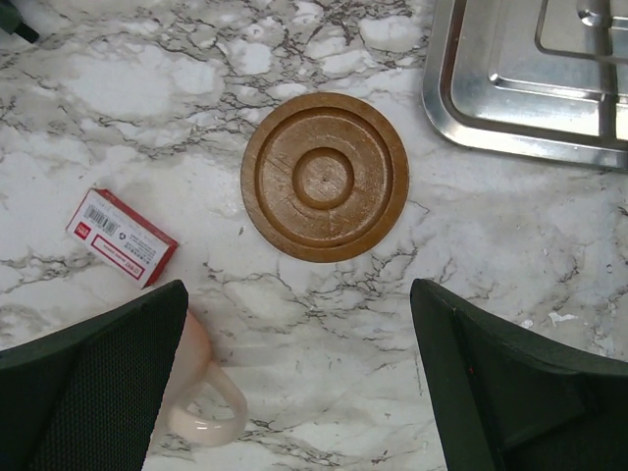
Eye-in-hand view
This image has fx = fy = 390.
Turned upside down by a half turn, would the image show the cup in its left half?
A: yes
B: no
B

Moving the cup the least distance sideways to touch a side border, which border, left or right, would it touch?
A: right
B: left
B

